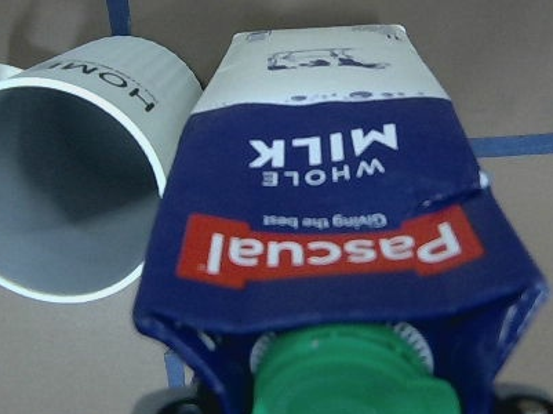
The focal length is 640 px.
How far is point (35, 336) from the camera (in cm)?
35.0
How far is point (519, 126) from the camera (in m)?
0.294
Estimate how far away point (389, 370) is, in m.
0.105
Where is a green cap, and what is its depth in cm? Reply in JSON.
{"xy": [344, 391], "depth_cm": 10.5}
